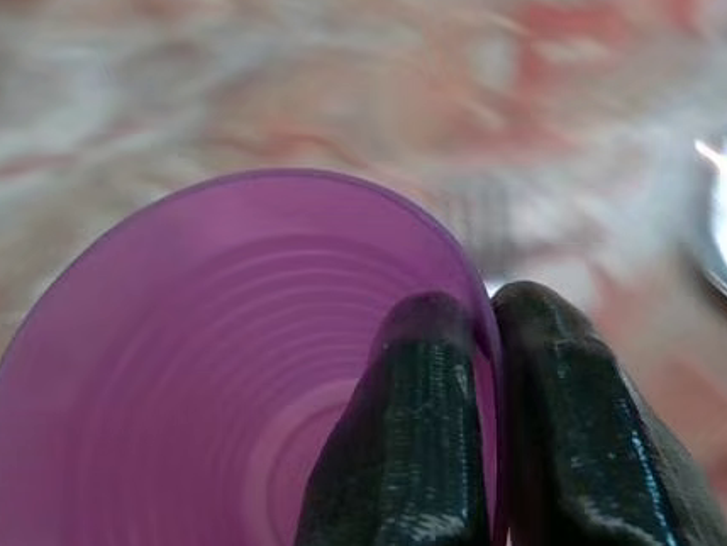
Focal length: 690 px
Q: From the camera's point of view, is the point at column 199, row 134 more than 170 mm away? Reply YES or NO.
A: YES
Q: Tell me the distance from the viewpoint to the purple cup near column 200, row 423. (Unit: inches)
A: approximately 5.7 in
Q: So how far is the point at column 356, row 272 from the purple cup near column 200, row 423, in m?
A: approximately 0.046 m
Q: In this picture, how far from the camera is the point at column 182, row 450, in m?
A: approximately 0.142 m
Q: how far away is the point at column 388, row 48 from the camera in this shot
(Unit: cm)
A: approximately 31.2 cm
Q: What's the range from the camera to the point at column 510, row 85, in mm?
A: approximately 267 mm
